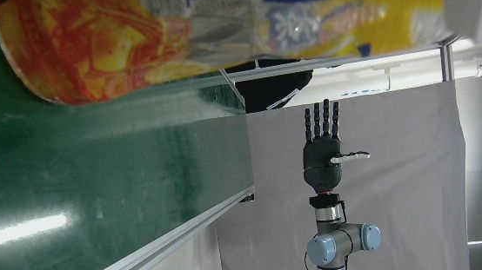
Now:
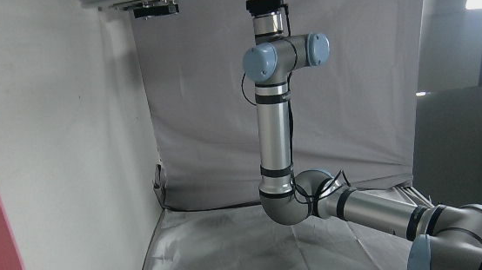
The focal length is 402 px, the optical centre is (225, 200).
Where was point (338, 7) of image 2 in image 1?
[388, 190]
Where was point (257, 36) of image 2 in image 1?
[318, 221]
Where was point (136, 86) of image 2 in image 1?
[213, 249]
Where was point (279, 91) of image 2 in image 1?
out of view
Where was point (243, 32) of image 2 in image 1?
[304, 208]
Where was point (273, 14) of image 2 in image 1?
[332, 208]
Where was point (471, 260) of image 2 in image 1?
out of view
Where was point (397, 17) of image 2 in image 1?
[442, 199]
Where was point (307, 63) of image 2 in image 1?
[362, 248]
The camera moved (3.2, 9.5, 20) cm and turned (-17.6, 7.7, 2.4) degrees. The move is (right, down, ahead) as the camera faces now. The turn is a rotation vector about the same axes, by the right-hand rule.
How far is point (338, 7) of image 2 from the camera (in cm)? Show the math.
Match in image 1: (388, 190)
Lens distortion: small
With the camera's turn undone = (388, 190) rotated by (17.6, -7.7, -2.4) degrees = (332, 59)
Shift in y = 59 − 7 = 52 px
Pixels from centre = 59 − 200 = -141 px
Depth = (focal length × move down − pixels from centre × move ahead) ÷ shift = (402 × 9.5 − (-141) × 20) ÷ 52 = (3819 − (-2820)) ÷ 52 = 6639 ÷ 52 = 127.7 cm
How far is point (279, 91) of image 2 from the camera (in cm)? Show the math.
Match in image 1: out of view, so can't triangulate
Estimated depth ≈ 89.9 cm
